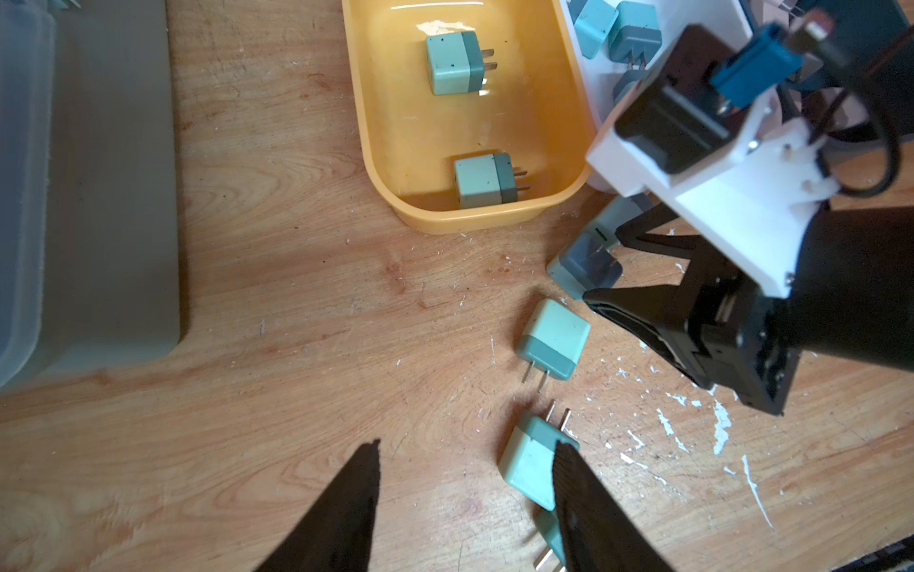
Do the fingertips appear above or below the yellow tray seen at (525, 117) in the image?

below

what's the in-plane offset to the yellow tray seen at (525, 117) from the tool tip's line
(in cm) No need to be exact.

6 centimeters right / 8 centimeters up

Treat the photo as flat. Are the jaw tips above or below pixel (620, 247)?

below

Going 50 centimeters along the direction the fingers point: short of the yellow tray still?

no

